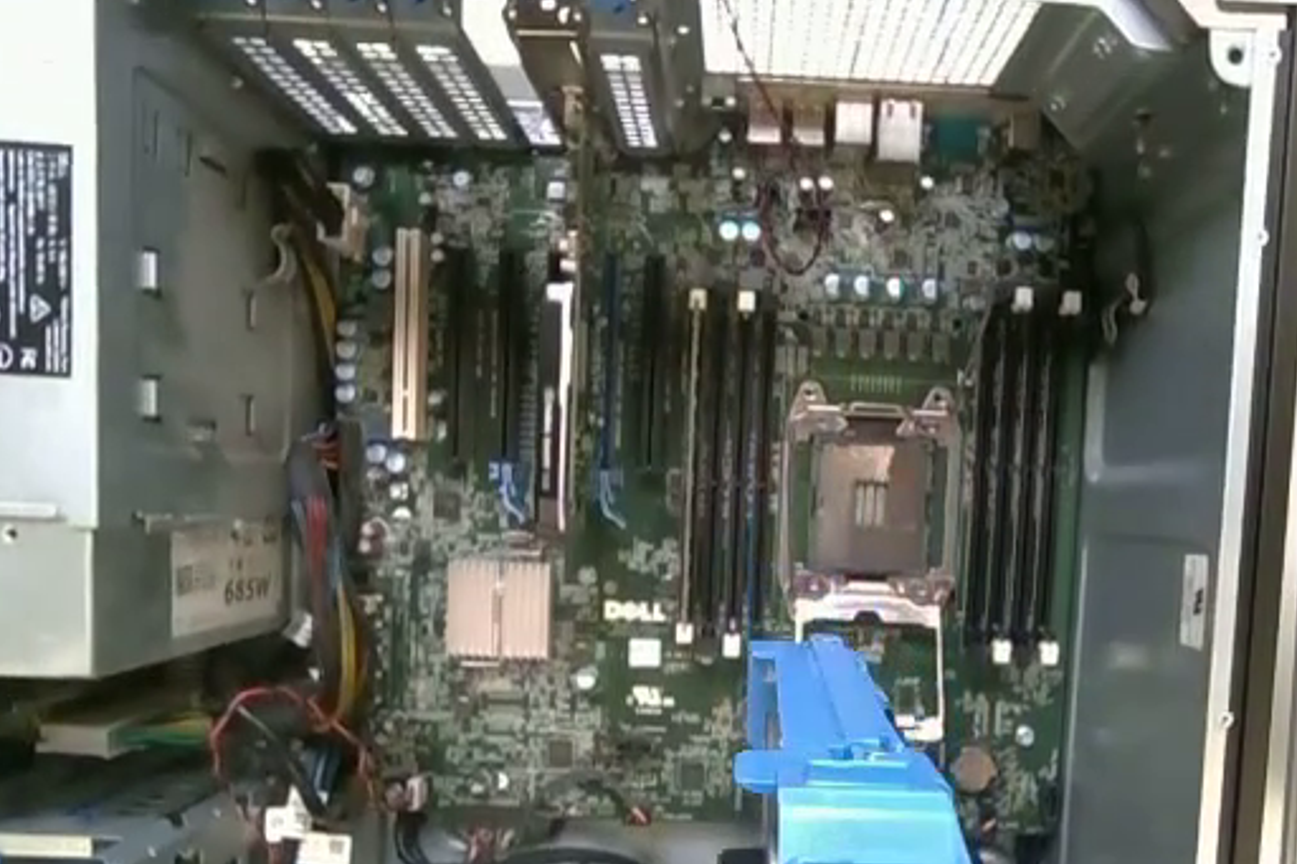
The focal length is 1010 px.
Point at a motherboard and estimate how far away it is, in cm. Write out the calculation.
Location: (687, 411)
Edges: (362, 451), (1076, 483)
Span in pixels = sqrt((1076 - 362)^2 + (483 - 451)^2) = 715 px
Actual span: about 30.9 cm
Depth = focal length * actual span / span in pixels = 1010 * 30.9 / 715 = 43.6 cm
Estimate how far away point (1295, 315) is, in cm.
29.2
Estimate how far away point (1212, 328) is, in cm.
31.7
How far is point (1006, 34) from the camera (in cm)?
34.1
